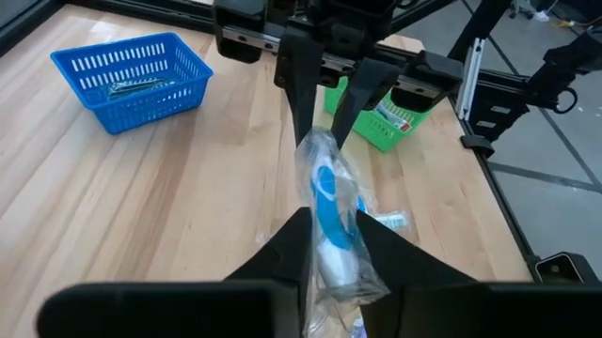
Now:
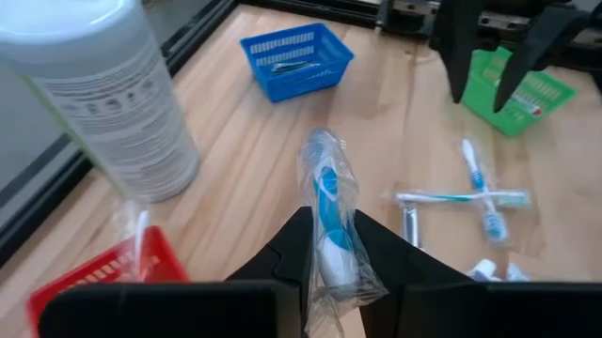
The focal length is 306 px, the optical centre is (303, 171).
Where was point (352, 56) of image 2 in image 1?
[211, 72]
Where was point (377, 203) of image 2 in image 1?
[250, 248]
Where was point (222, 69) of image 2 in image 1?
[35, 91]
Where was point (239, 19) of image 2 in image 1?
[66, 23]
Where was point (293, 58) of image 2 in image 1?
[141, 75]
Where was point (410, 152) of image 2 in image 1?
[287, 181]
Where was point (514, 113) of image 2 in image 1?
[385, 128]
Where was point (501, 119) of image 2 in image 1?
[375, 135]
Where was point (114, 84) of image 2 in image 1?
out of view
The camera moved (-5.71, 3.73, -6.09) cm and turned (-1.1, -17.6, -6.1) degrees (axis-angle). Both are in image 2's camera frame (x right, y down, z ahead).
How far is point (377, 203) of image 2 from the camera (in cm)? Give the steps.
Same point in image 1: (250, 248)
Lens distortion: small
Without the rotation = (250, 248) rotated by (1.1, 17.6, 6.1) degrees = (337, 240)
Shift in x = 337 - 377 = -40 px
Pixels from centre = 337 - 303 = 34 px
Depth = (focal length * move right - pixels from centre * move ahead) / shift = (306 * (-5.71) - 34 * (-6.09)) / (-40) = (-1747.26 - (-207.06)) / (-40) = -1540.2 / (-40) = 38.5 cm
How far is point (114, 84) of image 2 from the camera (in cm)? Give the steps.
Same point in image 1: out of view, so can't triangulate
Depth: about 23.9 cm
